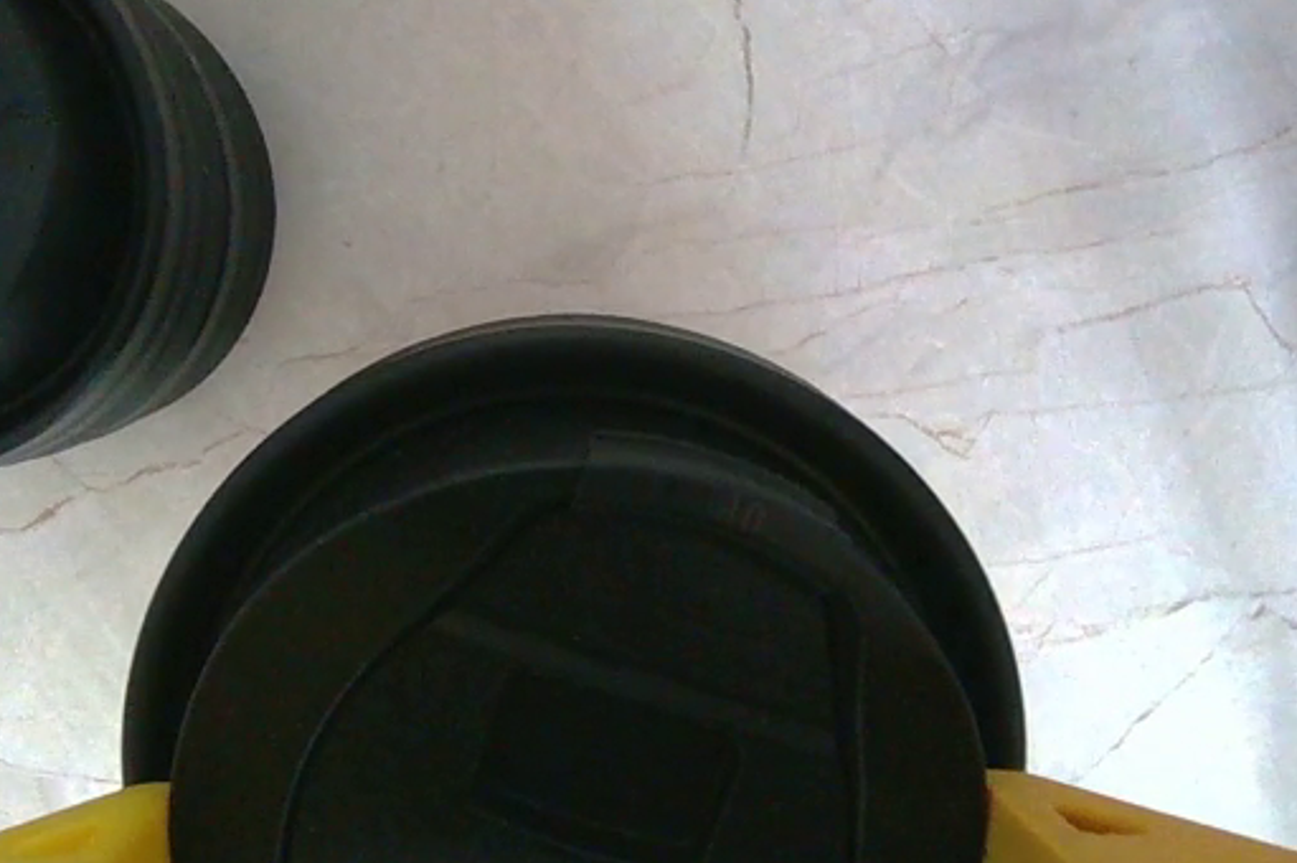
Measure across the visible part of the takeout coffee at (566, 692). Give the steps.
Physical size: about 8.7 cm
Opposite edges: (128, 692), (1016, 692)
Size in pixels = 1016 - 128 = 888 px
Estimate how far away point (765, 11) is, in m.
0.188
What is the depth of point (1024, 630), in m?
0.213
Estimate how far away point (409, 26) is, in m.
0.187
